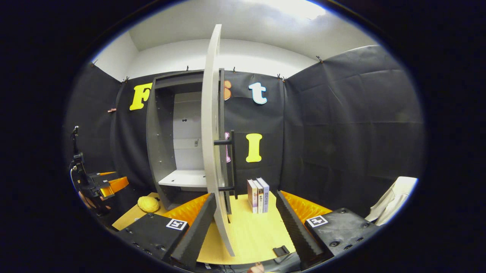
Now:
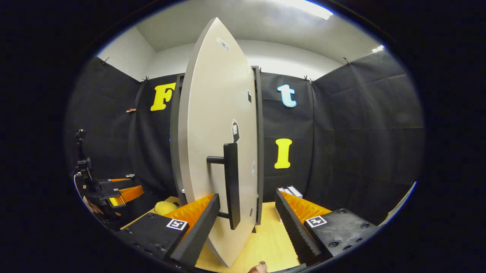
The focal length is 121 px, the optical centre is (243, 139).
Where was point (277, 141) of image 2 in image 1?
[247, 136]
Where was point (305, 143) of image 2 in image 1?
[276, 138]
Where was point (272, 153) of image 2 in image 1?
[243, 148]
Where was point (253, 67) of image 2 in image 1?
[219, 69]
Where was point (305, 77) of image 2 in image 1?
[278, 75]
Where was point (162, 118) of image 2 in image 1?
[139, 117]
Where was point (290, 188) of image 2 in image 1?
[258, 179]
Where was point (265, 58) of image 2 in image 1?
[240, 57]
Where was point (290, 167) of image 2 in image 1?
[261, 161]
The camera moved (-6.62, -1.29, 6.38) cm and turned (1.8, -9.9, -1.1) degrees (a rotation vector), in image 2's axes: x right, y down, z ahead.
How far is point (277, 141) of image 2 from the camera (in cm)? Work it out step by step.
In image 1: (247, 136)
Lens distortion: small
With the camera's turn undone = (247, 136) rotated by (-1.8, 9.9, 1.1) degrees = (268, 140)
Parallax in x = 268 - 277 = -9 px, too small to triangulate
Depth by eye ≈ 101.5 cm
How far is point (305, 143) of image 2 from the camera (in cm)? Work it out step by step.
In image 1: (276, 138)
Lens distortion: too large to triangulate
Depth by eye ≈ 102.6 cm
